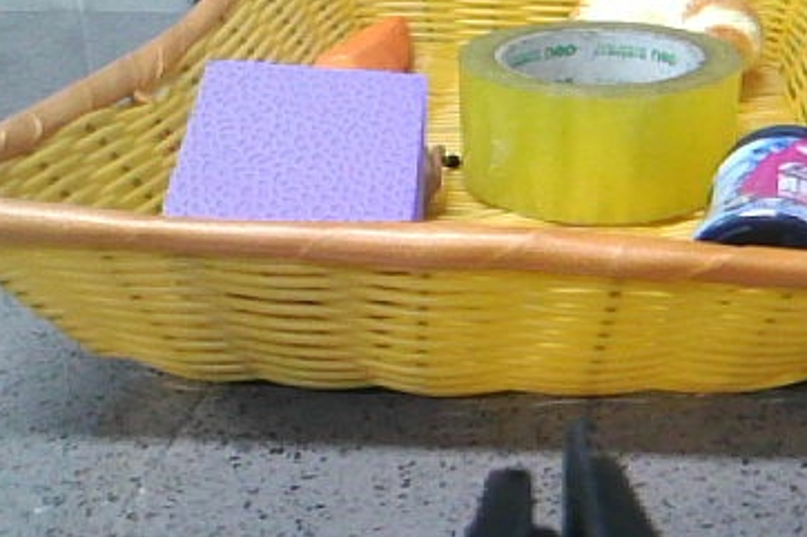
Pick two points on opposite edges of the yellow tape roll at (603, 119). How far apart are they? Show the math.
True size ≈ 10.5 cm
Edges: (460, 123), (736, 123)
Apparent size = 736 − 460 = 276 px
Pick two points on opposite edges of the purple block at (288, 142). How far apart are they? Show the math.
True size ≈ 6.1 cm
Edges: (183, 136), (424, 152)
Apparent size = √((424 − 183)² + (152 − 136)²) = 242 px
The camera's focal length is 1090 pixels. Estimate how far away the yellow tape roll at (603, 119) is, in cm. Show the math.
Depth = focal length × true size ÷ apparent size = 1090 × 10.5 ÷ 276 = 41.5 cm
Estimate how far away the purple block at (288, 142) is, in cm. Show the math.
Depth = focal length × true size ÷ apparent size = 1090 × 6.1 ÷ 242 = 27.5 cm
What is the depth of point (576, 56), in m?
0.470
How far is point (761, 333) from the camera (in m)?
0.268
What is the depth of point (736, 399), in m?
0.303
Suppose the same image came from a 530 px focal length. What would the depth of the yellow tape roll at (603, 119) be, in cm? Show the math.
Depth = focal length × true size ÷ apparent size = 530 × 10.5 ÷ 276 = 20.2 cm
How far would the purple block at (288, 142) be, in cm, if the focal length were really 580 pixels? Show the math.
Depth = focal length × true size ÷ apparent size = 580 × 6.1 ÷ 242 = 14.6 cm
